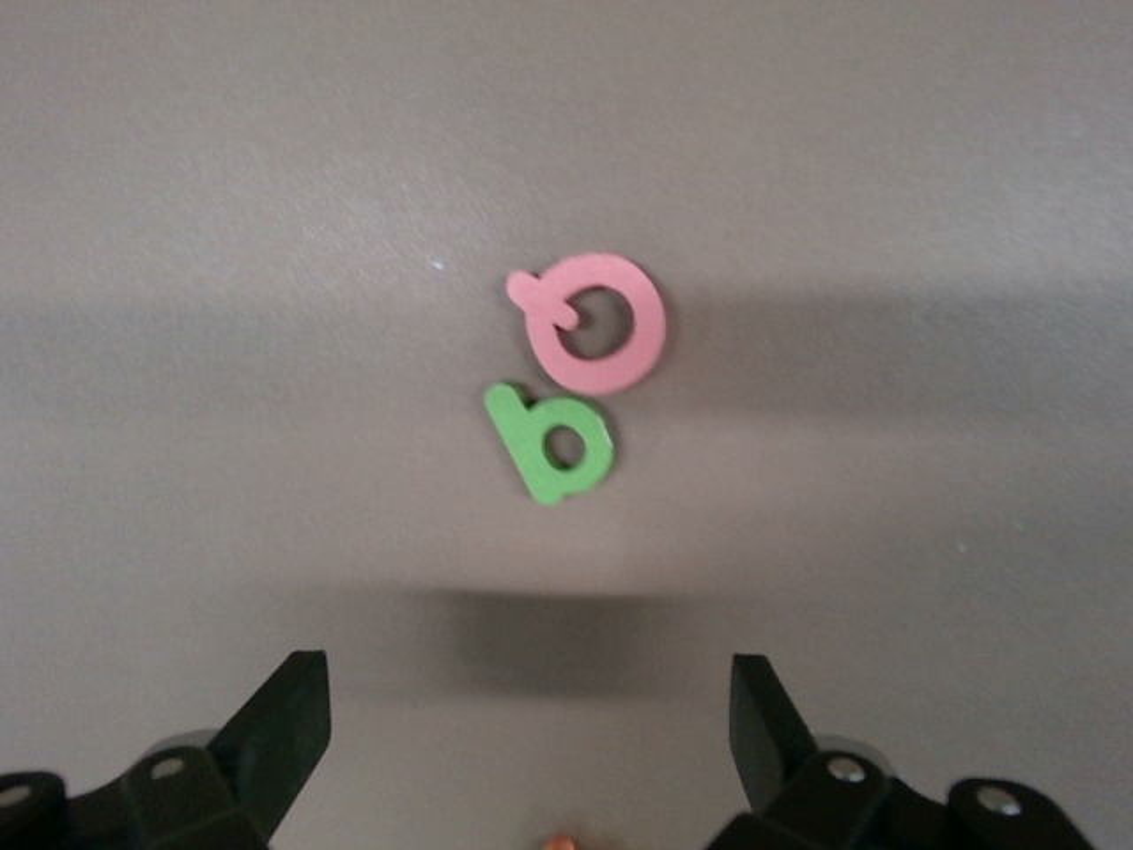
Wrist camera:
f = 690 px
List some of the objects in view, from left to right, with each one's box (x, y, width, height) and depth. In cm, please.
- green letter b: [485, 382, 129, 123]; 16.9 cm
- pink letter Q: [506, 253, 160, 144]; 16.2 cm

